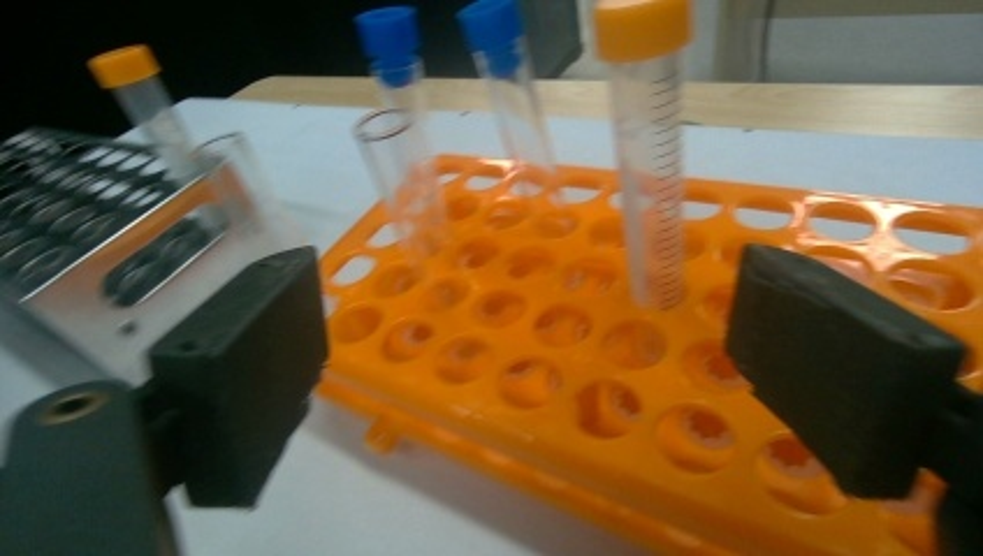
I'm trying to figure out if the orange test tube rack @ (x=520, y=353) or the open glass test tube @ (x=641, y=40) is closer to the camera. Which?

Should be the open glass test tube.

